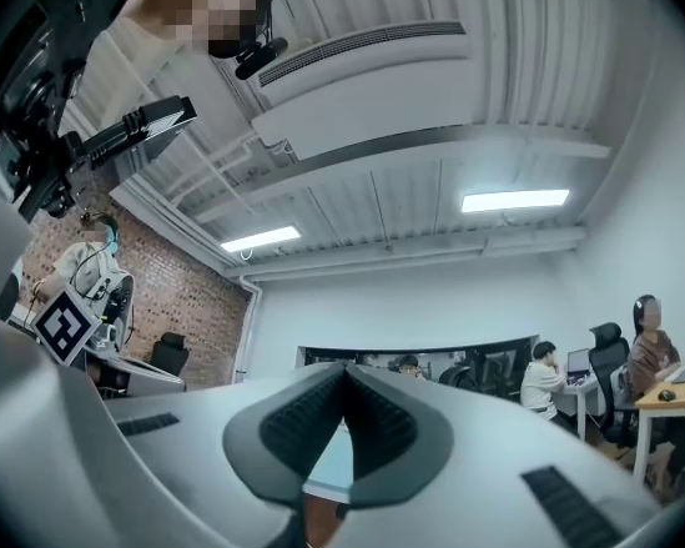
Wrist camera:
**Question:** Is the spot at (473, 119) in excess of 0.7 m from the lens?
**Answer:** yes

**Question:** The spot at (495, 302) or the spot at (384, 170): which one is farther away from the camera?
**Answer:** the spot at (495, 302)

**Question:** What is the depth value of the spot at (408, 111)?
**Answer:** roughly 0.94 m

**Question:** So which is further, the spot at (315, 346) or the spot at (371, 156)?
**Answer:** the spot at (315, 346)

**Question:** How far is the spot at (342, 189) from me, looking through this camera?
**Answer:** roughly 1.89 m

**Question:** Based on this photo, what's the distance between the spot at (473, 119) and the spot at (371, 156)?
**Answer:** roughly 0.95 m

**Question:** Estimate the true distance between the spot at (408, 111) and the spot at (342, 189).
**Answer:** roughly 1.05 m

